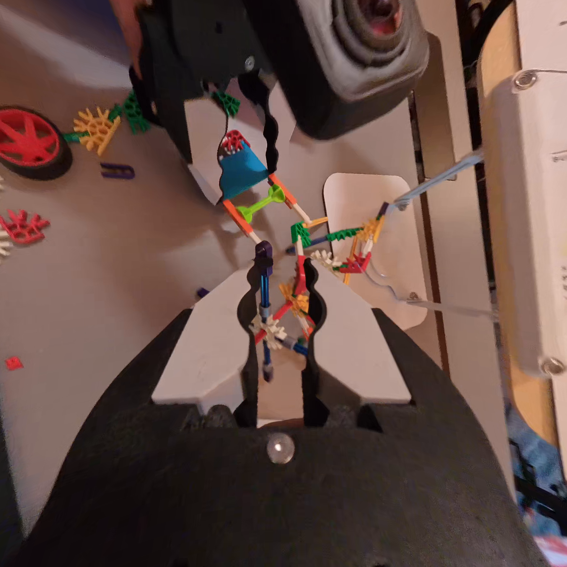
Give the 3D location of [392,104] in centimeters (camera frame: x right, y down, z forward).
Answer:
(3.6, -5.9, 7.9)

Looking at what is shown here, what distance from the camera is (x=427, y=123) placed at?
402 mm

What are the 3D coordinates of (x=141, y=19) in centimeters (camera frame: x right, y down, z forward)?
(-5.7, -10.5, 9.5)

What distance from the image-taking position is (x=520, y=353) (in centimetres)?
17.6

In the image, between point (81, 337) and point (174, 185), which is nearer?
point (81, 337)

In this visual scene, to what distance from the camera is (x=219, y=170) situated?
7.01 inches

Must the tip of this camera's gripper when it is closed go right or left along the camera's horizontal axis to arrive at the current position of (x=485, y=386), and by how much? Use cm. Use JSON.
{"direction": "right", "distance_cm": 37.8}

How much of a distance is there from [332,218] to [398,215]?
12.2cm

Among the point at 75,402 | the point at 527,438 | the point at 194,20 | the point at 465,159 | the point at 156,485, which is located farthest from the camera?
the point at 527,438

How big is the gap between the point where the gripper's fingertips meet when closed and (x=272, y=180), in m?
0.119

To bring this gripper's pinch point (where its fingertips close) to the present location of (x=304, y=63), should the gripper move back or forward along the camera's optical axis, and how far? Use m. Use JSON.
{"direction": "back", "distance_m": 0.086}

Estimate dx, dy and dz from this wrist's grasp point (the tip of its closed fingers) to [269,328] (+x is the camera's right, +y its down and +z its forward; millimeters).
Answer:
(-12, 53, 49)

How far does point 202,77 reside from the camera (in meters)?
0.117

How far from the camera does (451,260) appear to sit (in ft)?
1.363

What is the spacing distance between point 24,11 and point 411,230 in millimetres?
454

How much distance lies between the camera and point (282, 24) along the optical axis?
66mm

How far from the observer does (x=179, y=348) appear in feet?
0.250

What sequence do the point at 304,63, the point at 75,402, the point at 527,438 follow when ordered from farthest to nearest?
the point at 527,438
the point at 75,402
the point at 304,63

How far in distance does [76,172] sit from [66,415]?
19.2 centimetres

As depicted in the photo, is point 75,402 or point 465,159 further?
point 465,159

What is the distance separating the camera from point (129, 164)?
209 millimetres

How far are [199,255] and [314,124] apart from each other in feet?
0.600

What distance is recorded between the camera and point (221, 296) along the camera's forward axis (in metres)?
0.099

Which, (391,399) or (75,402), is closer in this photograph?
(391,399)

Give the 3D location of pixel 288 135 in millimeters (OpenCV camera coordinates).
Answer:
(4, -120, 193)

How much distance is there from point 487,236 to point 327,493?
80.3cm

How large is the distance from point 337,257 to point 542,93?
0.203 m
